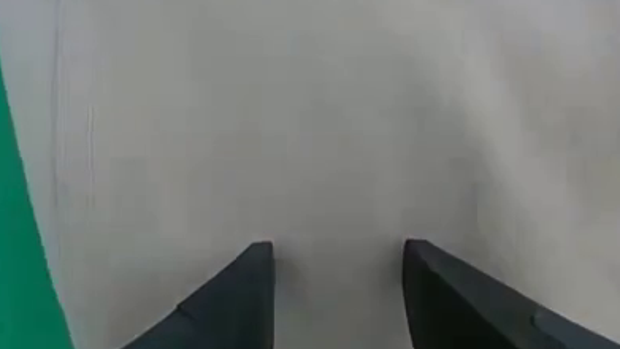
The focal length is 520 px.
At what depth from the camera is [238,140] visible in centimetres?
11.4

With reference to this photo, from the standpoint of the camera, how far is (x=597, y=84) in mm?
116

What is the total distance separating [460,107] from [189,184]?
6.3 centimetres

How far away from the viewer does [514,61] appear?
0.115 m

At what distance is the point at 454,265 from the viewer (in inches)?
3.59

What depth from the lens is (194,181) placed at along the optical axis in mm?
118

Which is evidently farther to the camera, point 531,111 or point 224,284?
point 531,111

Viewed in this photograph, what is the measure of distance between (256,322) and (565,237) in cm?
7.7

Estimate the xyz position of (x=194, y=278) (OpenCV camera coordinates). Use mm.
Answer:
(-27, 25, 120)

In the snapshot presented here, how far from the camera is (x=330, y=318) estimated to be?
0.114 meters

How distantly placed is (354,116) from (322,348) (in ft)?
0.169

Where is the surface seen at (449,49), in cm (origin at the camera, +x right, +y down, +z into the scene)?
(3.0, -2.7, 11.4)

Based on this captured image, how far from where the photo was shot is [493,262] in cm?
11.8

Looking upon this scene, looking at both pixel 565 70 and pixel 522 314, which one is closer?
pixel 522 314

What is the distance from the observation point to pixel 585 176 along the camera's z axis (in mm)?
118

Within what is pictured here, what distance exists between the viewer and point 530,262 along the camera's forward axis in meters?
0.117

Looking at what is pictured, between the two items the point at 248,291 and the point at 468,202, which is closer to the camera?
the point at 248,291

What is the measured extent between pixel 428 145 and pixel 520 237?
0.096 ft

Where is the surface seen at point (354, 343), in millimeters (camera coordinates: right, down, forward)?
(10, 38, 114)

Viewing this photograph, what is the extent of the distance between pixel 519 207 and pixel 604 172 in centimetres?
2.1

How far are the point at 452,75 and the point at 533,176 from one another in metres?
0.029
